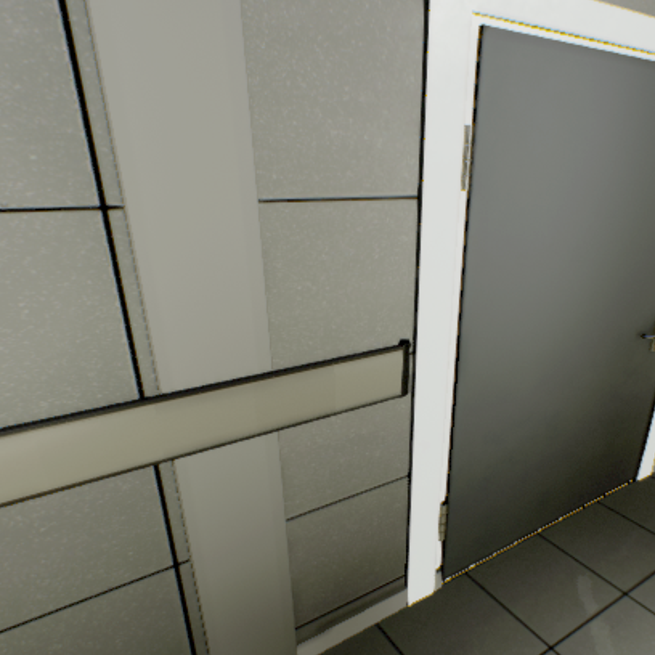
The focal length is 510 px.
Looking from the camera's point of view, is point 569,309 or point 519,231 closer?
point 519,231

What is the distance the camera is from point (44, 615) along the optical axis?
1.33 metres

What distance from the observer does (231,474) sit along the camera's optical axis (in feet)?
4.81

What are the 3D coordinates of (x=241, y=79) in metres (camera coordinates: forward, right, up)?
(1.26, -0.18, 0.53)

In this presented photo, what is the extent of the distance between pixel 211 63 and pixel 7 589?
131 centimetres

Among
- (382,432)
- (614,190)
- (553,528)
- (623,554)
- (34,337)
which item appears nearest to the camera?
(34,337)

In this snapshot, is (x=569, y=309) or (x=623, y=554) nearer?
(x=569, y=309)

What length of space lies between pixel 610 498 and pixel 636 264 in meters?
1.34

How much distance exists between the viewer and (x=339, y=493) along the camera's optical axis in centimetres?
172

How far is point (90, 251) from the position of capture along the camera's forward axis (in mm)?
1208

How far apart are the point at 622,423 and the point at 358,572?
1645 mm

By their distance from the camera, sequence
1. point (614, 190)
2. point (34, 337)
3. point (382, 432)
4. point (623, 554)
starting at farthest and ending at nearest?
point (623, 554) > point (614, 190) > point (382, 432) > point (34, 337)

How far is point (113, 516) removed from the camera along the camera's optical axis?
4.44 ft

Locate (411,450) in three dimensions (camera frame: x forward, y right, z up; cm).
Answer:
(181, 31, -45)

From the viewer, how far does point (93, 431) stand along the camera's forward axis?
4.08 feet

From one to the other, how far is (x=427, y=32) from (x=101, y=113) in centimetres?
85

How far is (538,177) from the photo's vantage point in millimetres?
1780

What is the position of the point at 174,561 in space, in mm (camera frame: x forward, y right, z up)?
(1466, -439, -681)

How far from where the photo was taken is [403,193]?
156cm

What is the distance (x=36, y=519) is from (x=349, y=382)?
2.84 feet

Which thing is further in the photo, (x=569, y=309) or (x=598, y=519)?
(x=598, y=519)

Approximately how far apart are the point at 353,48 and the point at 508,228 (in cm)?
75

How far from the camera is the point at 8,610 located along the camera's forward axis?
1.28 metres
